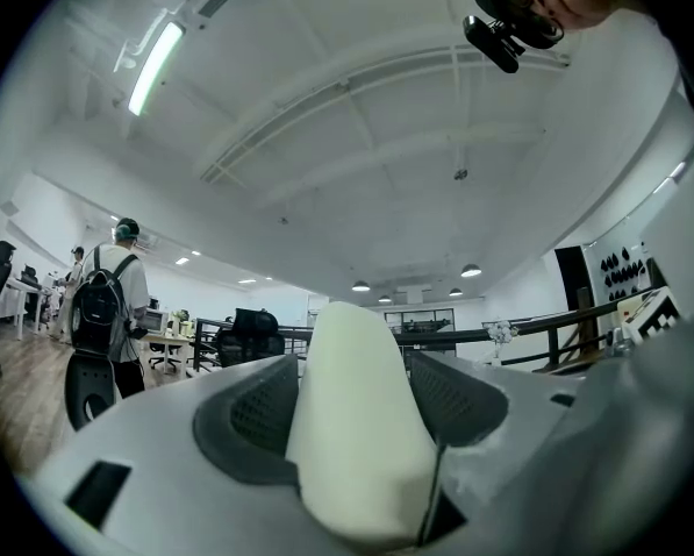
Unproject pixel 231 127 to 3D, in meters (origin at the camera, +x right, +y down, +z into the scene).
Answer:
(-1.542, -1.960, 1.598)

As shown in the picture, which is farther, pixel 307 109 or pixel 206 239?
pixel 206 239

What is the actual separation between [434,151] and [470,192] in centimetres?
118.9

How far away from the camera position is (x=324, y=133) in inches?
78.82

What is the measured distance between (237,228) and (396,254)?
13.518 ft

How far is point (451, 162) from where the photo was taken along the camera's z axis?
2.213 m

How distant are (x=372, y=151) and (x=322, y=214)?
175.1cm

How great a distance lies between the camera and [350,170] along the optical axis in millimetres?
2565

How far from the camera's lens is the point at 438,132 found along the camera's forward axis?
1815mm

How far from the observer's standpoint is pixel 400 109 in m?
1.636

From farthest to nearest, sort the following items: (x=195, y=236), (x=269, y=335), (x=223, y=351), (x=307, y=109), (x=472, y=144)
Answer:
(x=195, y=236) → (x=472, y=144) → (x=307, y=109) → (x=269, y=335) → (x=223, y=351)

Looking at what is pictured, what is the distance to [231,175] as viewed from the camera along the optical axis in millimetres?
2357

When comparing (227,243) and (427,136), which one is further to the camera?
(227,243)

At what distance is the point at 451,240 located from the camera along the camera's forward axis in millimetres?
4105

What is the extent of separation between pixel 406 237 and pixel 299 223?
2685 millimetres

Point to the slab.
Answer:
[358,422]

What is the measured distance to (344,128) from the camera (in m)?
1.934

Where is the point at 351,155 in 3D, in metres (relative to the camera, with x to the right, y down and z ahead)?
(0.063, -1.900, 2.348)
